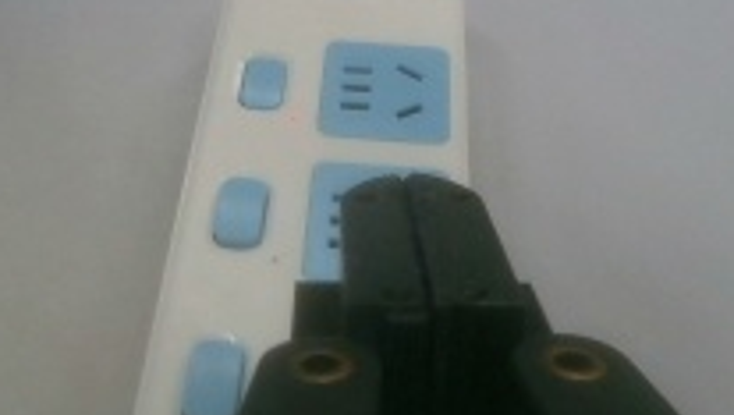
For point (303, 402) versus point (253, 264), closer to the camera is point (303, 402).
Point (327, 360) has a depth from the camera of 76 mm.
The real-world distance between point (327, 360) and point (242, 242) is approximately 101 mm.
